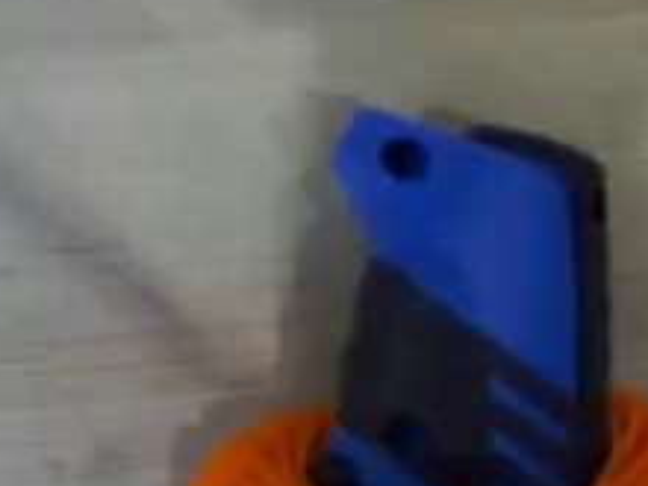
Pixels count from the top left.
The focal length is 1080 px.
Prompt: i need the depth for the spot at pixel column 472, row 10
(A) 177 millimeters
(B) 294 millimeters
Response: (A) 177 millimeters

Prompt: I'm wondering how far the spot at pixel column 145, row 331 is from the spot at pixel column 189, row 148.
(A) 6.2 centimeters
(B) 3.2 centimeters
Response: (B) 3.2 centimeters

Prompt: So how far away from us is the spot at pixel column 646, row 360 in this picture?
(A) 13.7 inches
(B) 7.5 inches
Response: (B) 7.5 inches

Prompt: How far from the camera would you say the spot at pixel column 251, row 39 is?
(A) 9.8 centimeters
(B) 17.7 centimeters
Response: (B) 17.7 centimeters

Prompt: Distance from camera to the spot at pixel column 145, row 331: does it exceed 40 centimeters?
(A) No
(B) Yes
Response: (A) No

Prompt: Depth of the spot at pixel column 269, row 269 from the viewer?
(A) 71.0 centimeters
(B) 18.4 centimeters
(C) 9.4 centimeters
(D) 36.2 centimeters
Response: (B) 18.4 centimeters

